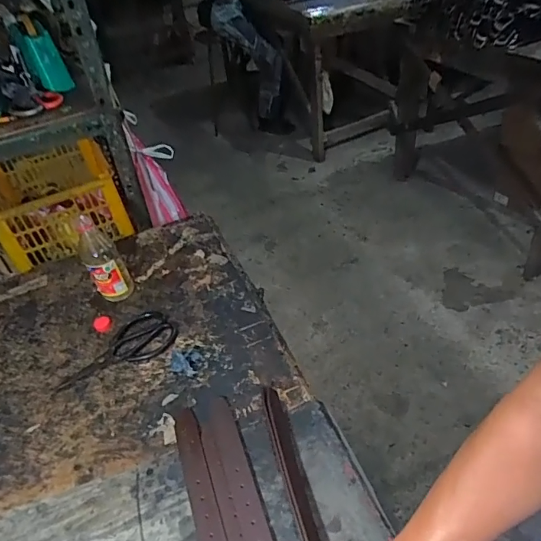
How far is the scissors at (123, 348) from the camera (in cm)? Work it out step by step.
Opposite edges: (55, 391), (168, 316)
True size across the view ≈ 24.0 cm
Apparent size = sqrt((168 - 55)^2 + (391 - 316)^2) = 136 px
Focal length ≈ 450 px
Depth = focal length * true size / apparent size = 450 * 24.0 / 136 = 79.4 cm
